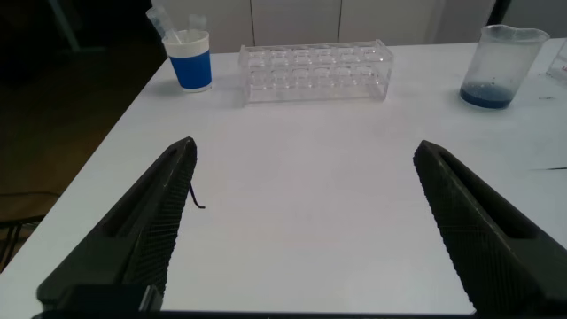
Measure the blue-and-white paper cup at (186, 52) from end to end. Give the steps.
Actual size ≈ 10.6 cm
Edges: (185, 30), (189, 91)
Apparent size = sqrt((189 - 185)^2 + (91 - 30)^2) = 61 px
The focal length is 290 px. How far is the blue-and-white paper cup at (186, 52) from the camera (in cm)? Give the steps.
Distance from the camera = focal length * actual size / apparent size = 290 * 10.6 / 61 = 50.4 cm
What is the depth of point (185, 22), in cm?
118.6
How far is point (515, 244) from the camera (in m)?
0.068
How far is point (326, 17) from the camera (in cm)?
126.3
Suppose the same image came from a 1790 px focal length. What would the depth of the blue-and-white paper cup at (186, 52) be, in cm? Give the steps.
Distance from the camera = focal length * actual size / apparent size = 1790 * 10.6 / 61 = 311.0 cm
